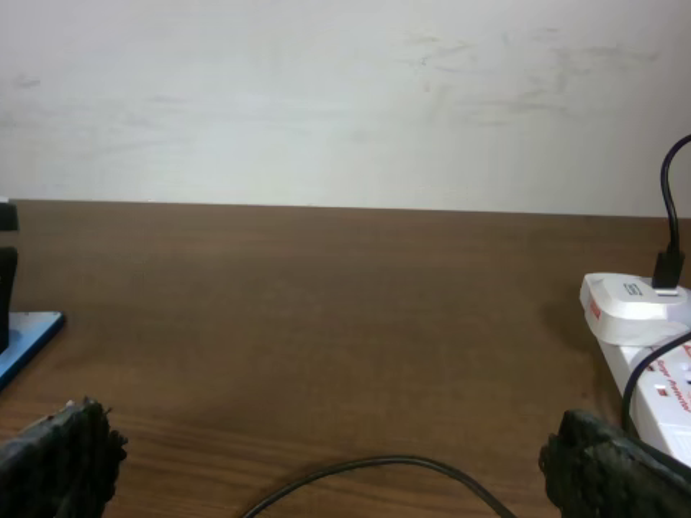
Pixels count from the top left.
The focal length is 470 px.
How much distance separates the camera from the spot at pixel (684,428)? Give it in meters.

0.271 m

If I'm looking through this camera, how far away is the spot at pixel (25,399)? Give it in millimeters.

343 mm

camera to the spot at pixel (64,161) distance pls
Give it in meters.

0.682 m

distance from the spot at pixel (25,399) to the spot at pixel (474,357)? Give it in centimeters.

34.3 cm

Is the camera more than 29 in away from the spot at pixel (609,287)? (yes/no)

no

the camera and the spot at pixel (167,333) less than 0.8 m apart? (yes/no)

yes

